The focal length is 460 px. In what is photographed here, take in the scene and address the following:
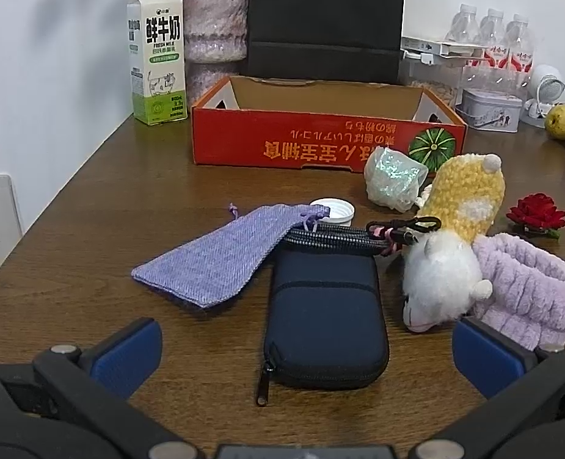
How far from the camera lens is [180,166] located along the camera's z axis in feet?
1.755

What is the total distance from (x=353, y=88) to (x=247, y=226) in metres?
0.413

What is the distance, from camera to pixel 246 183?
1.627 feet

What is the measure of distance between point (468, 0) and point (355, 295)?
746 mm

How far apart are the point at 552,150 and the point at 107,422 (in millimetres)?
788

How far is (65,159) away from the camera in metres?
0.892

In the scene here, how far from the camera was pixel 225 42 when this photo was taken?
2.235 ft

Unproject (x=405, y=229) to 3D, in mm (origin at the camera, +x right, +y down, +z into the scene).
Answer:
(87, 1, 313)

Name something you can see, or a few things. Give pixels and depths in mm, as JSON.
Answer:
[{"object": "lilac fabric pouch", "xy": [218, 257], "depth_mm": 342}, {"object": "black paper bag", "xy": [328, 3], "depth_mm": 666}, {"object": "navy zippered case", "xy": [325, 321], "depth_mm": 264}, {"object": "mottled purple vase", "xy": [212, 16], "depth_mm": 655}, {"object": "white-and-green milk carton", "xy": [157, 52], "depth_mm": 645}, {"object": "brown wooden table", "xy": [78, 193], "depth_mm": 469}]

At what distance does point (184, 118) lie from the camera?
720mm

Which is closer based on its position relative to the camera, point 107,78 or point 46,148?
point 107,78

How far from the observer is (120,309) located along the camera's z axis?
11.94 inches

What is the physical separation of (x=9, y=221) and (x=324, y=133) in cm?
82.9

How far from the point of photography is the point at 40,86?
2.665 feet

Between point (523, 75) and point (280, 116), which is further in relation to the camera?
point (523, 75)

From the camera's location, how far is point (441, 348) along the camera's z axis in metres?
0.275

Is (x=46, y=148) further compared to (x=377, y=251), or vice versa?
(x=46, y=148)

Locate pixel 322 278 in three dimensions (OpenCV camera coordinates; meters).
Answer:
(0.026, 0.032, 0.299)
